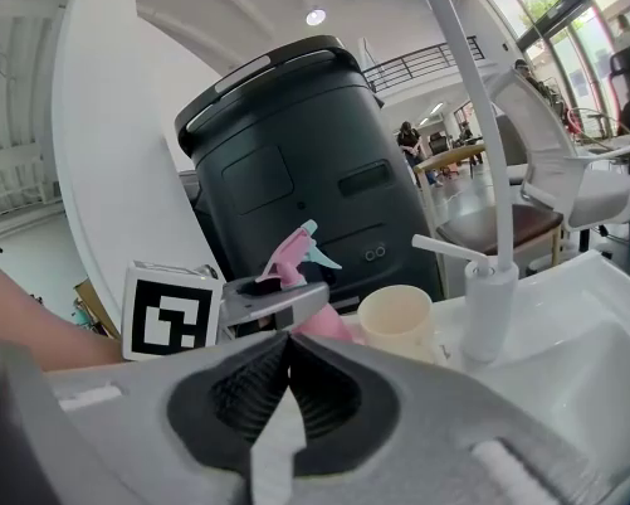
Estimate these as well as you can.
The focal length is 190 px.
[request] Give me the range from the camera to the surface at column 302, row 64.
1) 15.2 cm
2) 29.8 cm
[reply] 2
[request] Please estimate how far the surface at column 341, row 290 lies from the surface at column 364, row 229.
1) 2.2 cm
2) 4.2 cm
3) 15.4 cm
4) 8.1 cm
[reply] 3
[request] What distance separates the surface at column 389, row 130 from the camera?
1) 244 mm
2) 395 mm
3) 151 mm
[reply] 2
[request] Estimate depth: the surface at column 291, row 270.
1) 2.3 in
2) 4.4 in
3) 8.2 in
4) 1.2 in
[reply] 3
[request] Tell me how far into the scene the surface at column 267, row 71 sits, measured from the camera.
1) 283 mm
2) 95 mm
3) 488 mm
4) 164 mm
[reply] 1
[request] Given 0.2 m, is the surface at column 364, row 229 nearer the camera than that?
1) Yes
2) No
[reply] 2
